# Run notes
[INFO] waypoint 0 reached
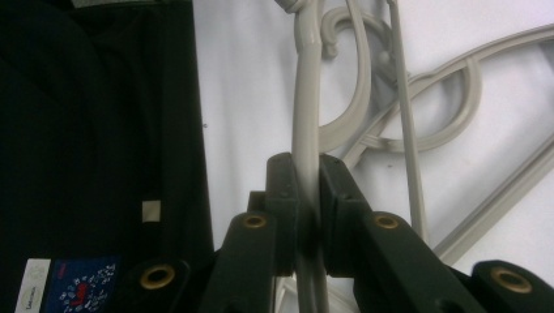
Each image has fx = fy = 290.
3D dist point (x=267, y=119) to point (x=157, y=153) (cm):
12
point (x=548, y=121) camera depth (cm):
23
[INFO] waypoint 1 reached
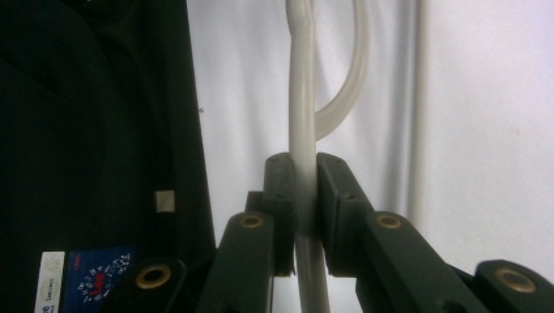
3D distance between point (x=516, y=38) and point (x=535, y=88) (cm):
4
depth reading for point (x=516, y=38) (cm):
19
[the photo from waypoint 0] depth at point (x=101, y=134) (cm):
25
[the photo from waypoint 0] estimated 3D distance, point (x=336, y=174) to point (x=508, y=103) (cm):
23
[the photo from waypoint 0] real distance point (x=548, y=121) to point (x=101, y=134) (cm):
38
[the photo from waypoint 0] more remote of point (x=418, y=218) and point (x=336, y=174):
point (x=418, y=218)
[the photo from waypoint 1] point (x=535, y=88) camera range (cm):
18
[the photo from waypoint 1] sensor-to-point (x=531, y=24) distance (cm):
19
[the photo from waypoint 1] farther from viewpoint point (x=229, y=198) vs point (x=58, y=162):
point (x=58, y=162)
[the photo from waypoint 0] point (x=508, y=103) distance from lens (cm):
23
